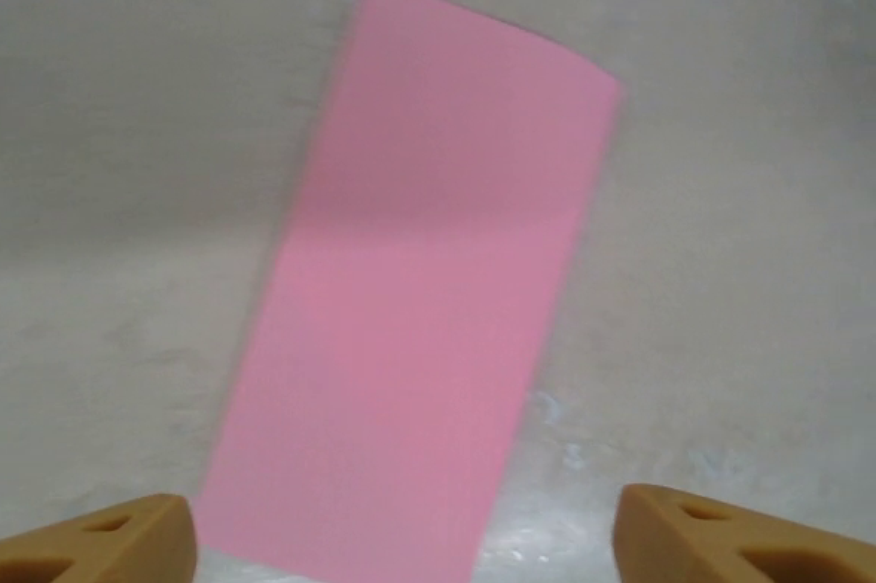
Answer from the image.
Euclidean distance to the pink paper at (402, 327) from fingertips = 10.9 cm.
